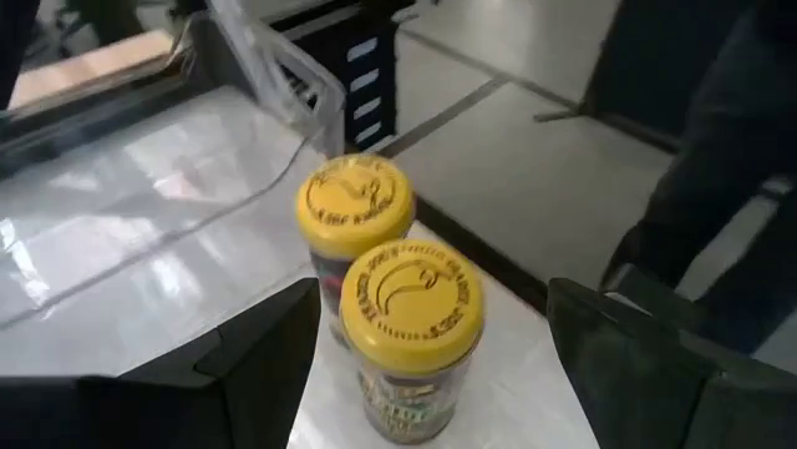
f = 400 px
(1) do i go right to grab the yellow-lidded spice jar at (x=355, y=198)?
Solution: No.
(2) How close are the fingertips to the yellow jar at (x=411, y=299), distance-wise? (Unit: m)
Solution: 0.022 m.
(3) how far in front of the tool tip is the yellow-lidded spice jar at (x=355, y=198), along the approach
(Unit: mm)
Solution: 72 mm.
